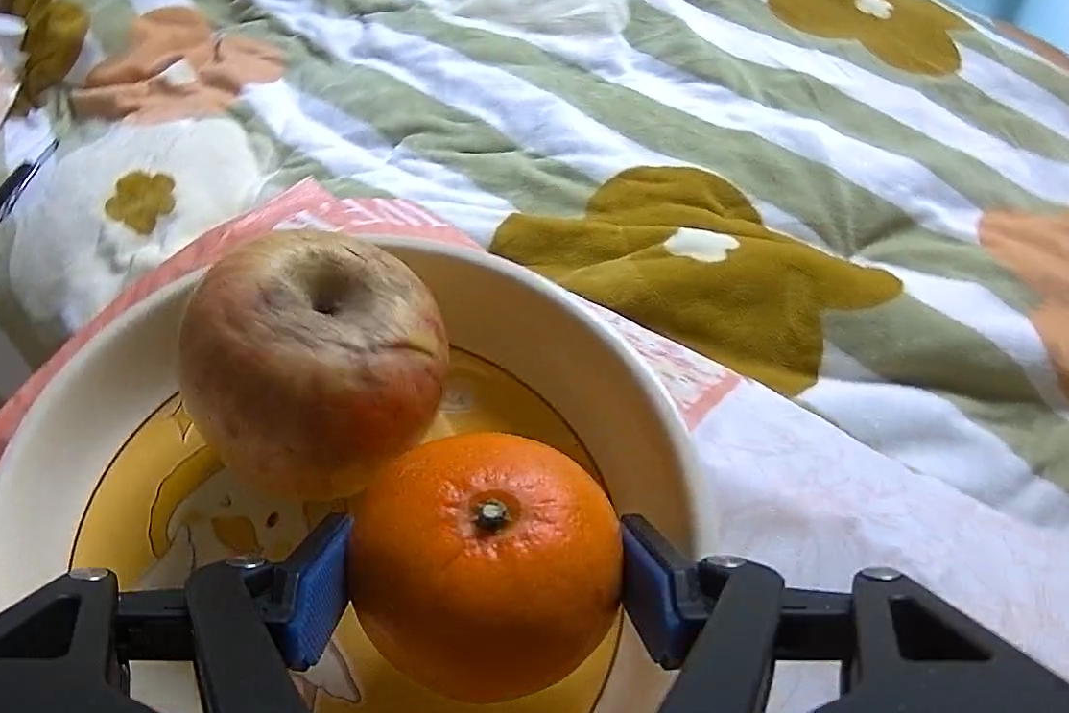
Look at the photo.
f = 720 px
* **the small orange located at 483,546 real width:** 4.8 centimeters.
* **further back: the apple located at 313,346 or the small orange located at 483,546:** The apple.
